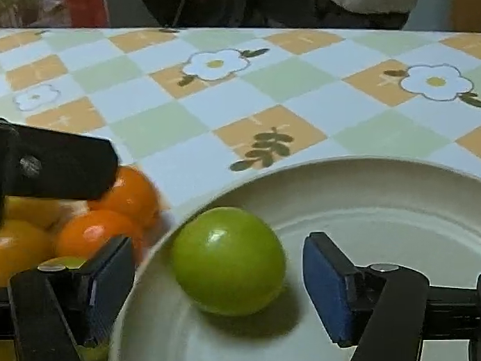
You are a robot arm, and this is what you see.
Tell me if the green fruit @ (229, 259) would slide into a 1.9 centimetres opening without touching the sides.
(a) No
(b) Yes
(a)
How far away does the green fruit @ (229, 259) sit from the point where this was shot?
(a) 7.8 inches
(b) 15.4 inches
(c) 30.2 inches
(a)
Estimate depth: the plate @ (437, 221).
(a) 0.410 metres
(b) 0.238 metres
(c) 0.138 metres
(b)
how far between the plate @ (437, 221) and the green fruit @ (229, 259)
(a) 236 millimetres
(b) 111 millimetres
(b)
